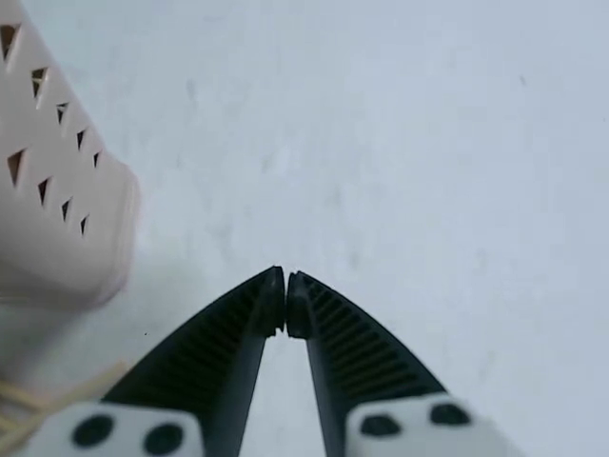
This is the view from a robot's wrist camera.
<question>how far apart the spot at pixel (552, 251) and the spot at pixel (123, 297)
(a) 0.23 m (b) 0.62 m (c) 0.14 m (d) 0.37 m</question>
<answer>(a) 0.23 m</answer>
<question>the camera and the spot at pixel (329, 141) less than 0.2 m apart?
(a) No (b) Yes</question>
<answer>(a) No</answer>
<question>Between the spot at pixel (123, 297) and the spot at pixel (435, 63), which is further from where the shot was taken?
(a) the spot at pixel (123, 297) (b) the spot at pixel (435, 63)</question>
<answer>(b) the spot at pixel (435, 63)</answer>
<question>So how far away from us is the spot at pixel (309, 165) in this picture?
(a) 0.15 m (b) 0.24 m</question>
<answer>(b) 0.24 m</answer>
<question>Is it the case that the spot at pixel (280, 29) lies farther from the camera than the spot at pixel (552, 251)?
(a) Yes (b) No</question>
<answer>(a) Yes</answer>
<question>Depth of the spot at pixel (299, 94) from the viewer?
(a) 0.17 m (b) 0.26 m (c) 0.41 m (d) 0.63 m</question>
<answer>(b) 0.26 m</answer>
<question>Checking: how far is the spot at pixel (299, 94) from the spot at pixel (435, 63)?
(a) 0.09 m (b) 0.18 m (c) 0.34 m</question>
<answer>(a) 0.09 m</answer>
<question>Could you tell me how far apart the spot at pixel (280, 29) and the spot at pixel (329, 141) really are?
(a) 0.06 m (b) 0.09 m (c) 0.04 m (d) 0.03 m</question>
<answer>(b) 0.09 m</answer>
